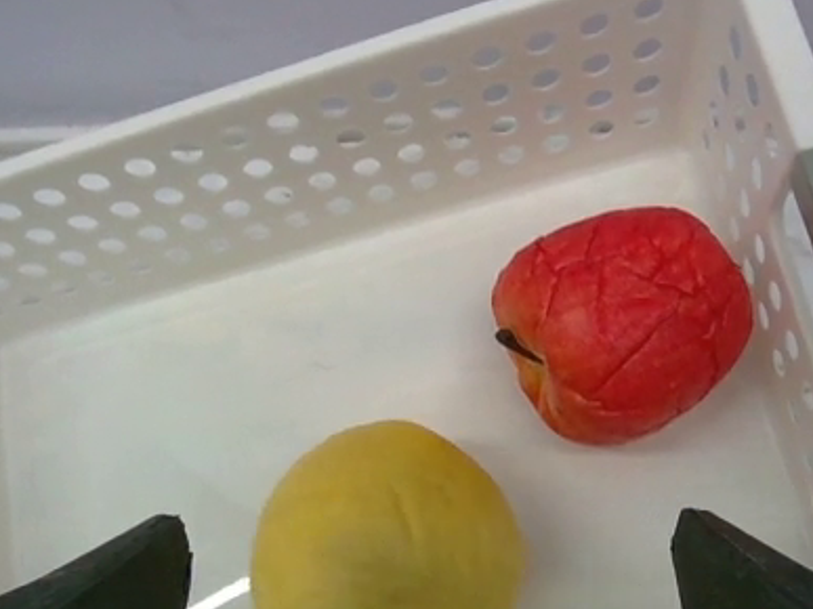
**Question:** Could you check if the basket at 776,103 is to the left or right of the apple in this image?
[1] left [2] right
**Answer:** 2

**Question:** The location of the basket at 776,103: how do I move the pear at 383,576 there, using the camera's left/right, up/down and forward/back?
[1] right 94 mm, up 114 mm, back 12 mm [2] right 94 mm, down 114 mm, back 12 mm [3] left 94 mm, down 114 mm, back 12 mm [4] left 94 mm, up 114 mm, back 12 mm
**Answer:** 1

